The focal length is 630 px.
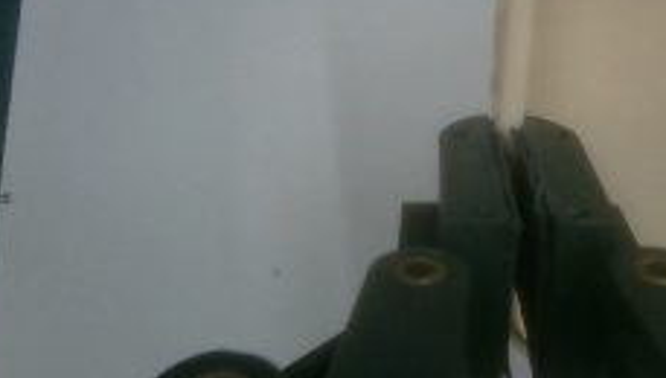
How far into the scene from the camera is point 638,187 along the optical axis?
0.430 feet

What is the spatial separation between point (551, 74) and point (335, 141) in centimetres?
7.7

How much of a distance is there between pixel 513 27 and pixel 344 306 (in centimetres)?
9.4

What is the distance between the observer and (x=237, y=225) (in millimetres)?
183

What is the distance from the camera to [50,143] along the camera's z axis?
0.639ft

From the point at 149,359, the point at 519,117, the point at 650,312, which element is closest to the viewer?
the point at 650,312

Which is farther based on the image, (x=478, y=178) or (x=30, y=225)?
(x=30, y=225)

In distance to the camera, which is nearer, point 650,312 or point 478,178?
point 650,312

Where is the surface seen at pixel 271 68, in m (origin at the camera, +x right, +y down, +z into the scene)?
(-0.018, -0.037, 0.195)

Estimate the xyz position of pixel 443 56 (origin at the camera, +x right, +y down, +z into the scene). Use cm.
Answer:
(3.4, -4.1, 19.1)

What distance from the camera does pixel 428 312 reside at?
0.065m

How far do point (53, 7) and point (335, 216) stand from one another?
110 mm

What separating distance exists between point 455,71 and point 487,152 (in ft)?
0.332

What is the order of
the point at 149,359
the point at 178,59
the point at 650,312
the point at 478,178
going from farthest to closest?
the point at 178,59 > the point at 149,359 > the point at 478,178 > the point at 650,312

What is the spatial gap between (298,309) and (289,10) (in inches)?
3.59

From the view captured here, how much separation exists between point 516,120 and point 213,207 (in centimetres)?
10.1

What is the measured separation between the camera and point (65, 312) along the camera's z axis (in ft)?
0.596

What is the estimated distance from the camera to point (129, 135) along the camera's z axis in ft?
0.634

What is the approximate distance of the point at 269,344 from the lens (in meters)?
0.174

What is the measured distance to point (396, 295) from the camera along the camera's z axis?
0.222ft

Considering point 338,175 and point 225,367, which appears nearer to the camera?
point 225,367

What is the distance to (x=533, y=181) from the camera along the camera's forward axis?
0.278ft

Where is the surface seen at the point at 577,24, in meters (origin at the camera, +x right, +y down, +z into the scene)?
(0.050, -0.033, 0.121)
